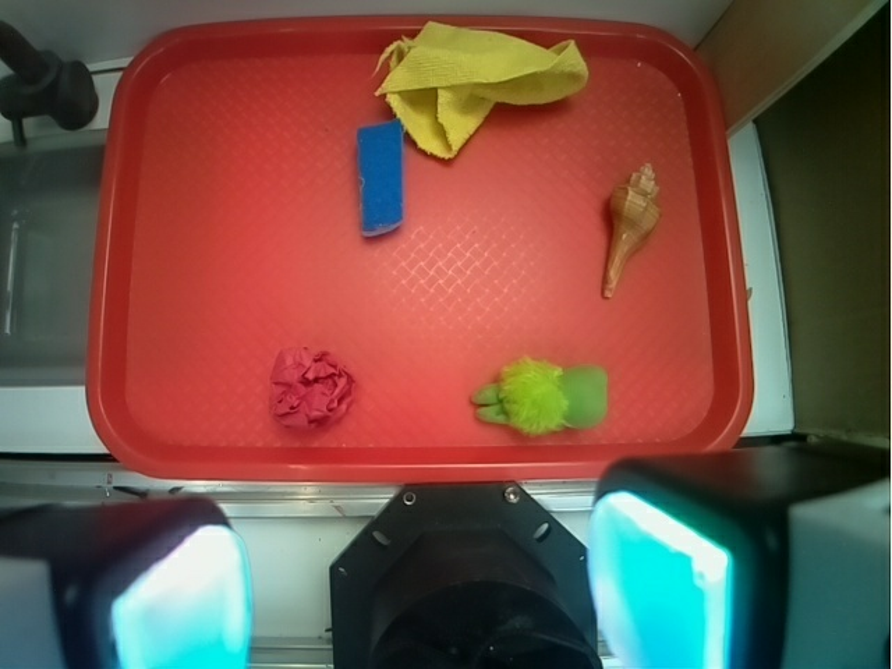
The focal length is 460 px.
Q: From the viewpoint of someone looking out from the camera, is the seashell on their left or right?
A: right
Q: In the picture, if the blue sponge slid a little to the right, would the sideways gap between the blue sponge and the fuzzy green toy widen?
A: no
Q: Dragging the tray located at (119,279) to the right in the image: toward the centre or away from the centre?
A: toward the centre
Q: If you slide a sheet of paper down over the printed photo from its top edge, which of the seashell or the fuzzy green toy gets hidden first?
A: the seashell
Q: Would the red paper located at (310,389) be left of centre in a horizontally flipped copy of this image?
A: no
